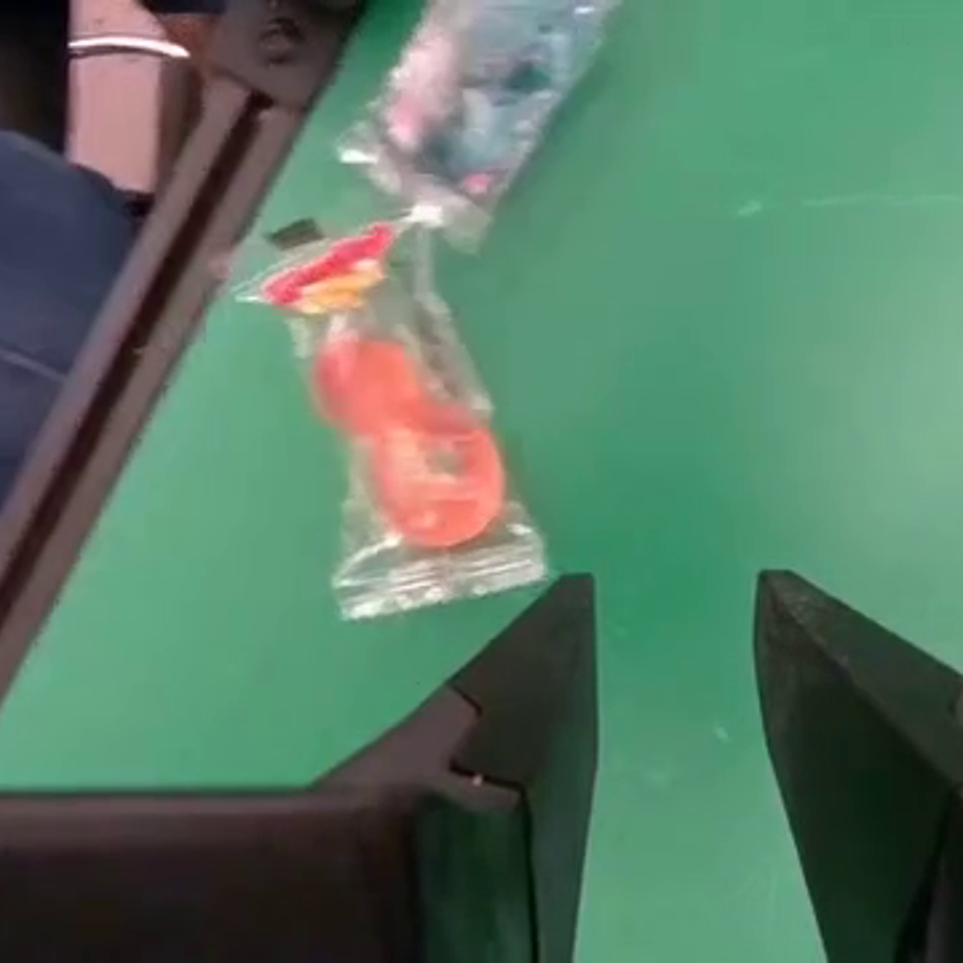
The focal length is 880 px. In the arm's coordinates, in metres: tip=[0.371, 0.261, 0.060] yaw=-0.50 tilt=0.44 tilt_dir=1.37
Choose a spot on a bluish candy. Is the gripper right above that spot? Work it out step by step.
Bluish candy: pixel (464, 65)
Going straight down, the gripper lands at: (687, 597)
Offset right in the image ≈ -0.039 m
Offset up in the image ≈ 0.095 m
Image right, in the arm's axes = (cos(yaw), sin(yaw)) = (cos(-0.50), sin(-0.50)) = (0.878, -0.479)
Image up, in the arm's axes = (-sin(yaw), cos(yaw)) = (0.479, 0.878)
Move = offset right × image right + offset up × image up = -0.039 × (0.878, -0.479) + 0.095 × (0.479, 0.878) = (0.011, 0.102) m
Target = tip + move = (0.371, 0.261) + (0.011, 0.102) = (0.382, 0.363) m
Distance to move = √(0.011² + 0.102²) = 0.103 m
Lined up (within 0.02 m)? 0.103 ≥ 0.02, so no
